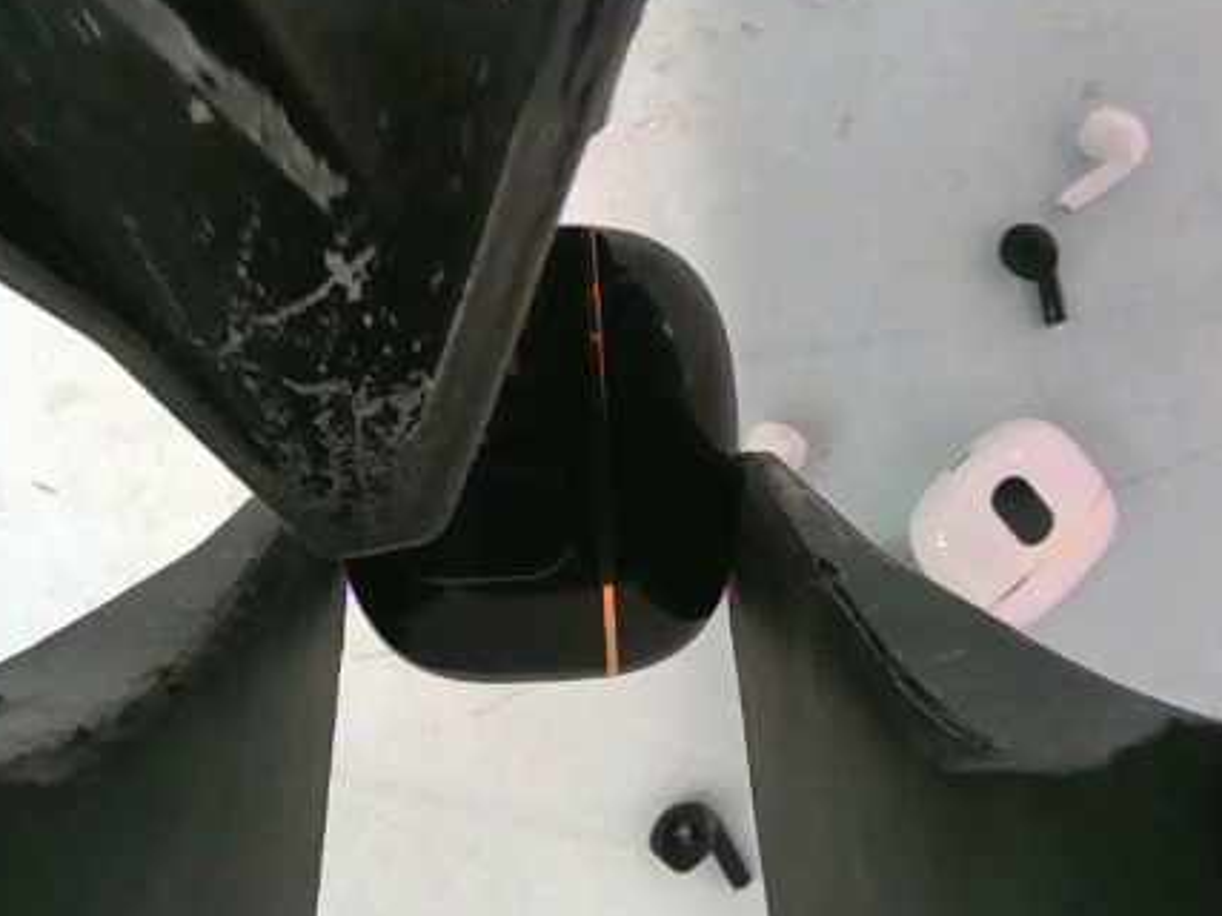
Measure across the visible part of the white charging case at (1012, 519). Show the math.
Real span ~ 4.4 cm
Opposite edges: (957, 463), (1076, 583)
Span in the image = sqrt((1076 - 957)**2 + (583 - 463)**2) = 169 px
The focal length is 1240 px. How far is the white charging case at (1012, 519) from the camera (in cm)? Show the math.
Distance from the camera = focal length * real span / span in the image = 1240 * 4.4 / 169 = 32.3 cm
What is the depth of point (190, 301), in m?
0.08
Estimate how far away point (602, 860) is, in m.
0.32
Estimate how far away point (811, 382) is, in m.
0.33
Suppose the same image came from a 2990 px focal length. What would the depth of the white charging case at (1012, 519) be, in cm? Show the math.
Distance from the camera = focal length * real span / span in the image = 2990 * 4.4 / 169 = 77.8 cm
